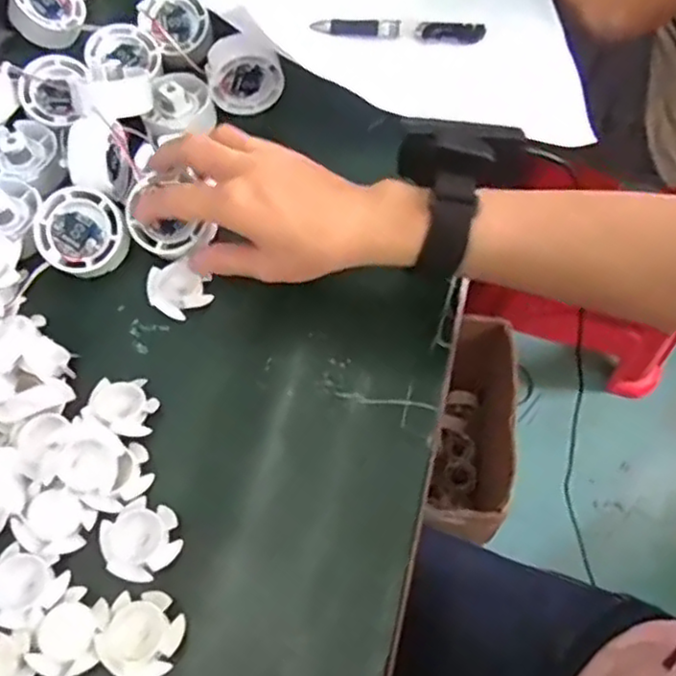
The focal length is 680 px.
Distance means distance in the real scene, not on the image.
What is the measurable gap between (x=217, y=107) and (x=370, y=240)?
0.715ft

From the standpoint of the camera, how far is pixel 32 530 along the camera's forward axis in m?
0.35

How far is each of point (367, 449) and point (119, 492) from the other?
0.14 metres

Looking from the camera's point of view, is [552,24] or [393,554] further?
[552,24]

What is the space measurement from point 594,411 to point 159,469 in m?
0.95

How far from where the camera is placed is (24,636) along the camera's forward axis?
32.5 cm

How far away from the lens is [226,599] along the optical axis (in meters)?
0.35

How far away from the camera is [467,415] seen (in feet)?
3.71

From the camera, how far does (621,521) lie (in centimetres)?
110.5

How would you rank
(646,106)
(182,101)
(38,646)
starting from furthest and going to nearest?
1. (646,106)
2. (182,101)
3. (38,646)

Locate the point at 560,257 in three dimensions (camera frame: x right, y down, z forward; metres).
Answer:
(0.120, -0.043, 0.371)

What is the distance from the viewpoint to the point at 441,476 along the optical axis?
1.07 m

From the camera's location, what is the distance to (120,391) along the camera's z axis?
0.39 metres

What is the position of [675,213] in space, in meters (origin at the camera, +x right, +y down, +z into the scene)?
(0.180, -0.066, 0.369)

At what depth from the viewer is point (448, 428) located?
1120mm

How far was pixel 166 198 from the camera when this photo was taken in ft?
1.32

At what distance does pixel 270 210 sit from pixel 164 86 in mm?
184

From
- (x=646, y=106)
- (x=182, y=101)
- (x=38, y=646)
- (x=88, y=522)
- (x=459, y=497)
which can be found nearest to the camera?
(x=38, y=646)

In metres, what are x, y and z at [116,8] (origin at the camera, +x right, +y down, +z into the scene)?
(-0.198, -0.295, 0.607)

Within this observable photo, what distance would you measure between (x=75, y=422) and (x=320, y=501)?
14.3cm

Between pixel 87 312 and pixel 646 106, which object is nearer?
pixel 87 312

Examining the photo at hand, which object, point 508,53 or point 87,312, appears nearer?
point 87,312

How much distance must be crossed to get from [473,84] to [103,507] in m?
0.43
